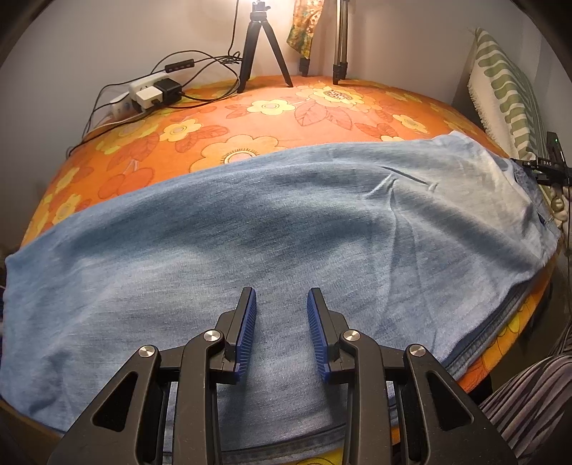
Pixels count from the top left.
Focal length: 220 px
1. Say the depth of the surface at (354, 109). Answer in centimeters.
29.2 centimeters
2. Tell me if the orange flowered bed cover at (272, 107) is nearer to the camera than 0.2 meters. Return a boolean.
false
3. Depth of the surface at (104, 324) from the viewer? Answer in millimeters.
92 millimeters
